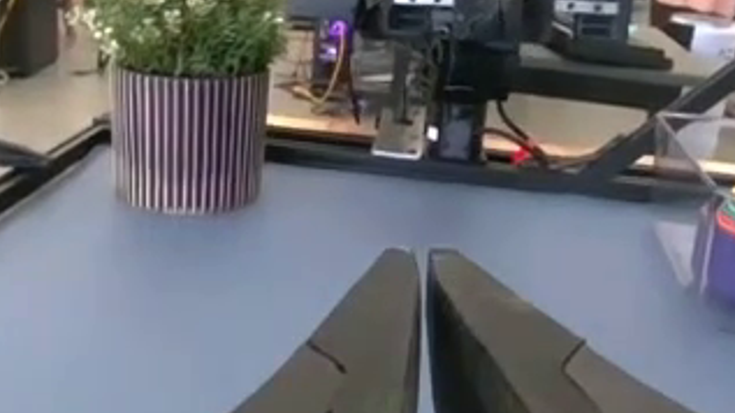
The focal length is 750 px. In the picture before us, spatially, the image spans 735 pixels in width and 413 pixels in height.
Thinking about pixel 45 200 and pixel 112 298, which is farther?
pixel 45 200

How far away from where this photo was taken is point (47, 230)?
1.886ft

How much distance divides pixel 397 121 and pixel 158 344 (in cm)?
44.2

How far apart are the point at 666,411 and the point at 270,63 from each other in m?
0.59

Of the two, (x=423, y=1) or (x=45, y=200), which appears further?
(x=45, y=200)

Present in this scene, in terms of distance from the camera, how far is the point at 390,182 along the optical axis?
0.74 meters

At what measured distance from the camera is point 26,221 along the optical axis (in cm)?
58.9

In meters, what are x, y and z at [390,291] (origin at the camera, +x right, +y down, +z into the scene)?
(0.003, 0.010, 0.090)

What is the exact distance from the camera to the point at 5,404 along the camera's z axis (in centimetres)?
38.6

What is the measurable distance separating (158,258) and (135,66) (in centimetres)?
15.5

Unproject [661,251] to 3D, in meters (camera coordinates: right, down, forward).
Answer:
(0.246, 0.037, 0.637)

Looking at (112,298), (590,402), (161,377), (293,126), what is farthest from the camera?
(293,126)

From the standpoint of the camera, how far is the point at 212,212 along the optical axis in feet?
2.08

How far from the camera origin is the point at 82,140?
73.0 cm

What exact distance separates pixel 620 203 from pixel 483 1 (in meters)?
0.29

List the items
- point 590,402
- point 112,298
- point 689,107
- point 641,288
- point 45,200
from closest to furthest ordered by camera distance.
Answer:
1. point 590,402
2. point 112,298
3. point 641,288
4. point 45,200
5. point 689,107

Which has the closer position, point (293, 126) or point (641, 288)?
point (641, 288)

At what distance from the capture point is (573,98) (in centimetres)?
110.2

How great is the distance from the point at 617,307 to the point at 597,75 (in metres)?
0.63

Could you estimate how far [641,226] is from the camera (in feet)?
2.24

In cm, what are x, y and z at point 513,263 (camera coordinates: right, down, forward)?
(11.4, 4.3, 59.6)

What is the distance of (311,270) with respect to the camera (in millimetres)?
554

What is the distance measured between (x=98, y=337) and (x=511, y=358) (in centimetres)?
42.1
